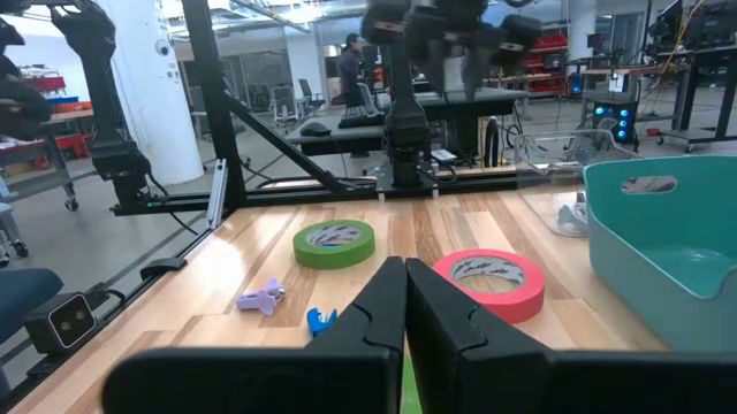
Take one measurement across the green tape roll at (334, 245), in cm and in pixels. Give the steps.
True span ≈ 11.1 cm
Edge pixels: (295, 249), (373, 239)
Span in the image = √((373 − 295)² + (249 − 239)²) = 79 px
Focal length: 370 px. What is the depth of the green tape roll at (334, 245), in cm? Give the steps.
Distance = focal length × true span ÷ span in the image = 370 × 11.1 ÷ 79 = 52.0 cm
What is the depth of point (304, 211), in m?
0.73
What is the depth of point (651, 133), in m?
3.64
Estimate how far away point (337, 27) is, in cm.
447.7
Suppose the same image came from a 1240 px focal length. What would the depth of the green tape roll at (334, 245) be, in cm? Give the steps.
Distance = focal length × true span ÷ span in the image = 1240 × 11.1 ÷ 79 = 174.2 cm
